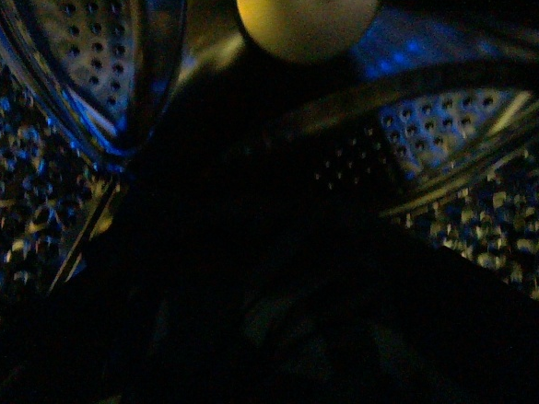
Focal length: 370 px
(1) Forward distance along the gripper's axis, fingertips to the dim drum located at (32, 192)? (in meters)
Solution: Still 0.157m.
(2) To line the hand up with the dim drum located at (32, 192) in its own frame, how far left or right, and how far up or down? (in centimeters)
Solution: Move 16.9cm to the left and 7.3cm down.
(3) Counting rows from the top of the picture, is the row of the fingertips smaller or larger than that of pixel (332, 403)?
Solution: The row number is smaller for the fingertips.
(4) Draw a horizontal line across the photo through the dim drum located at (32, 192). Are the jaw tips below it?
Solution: Yes.
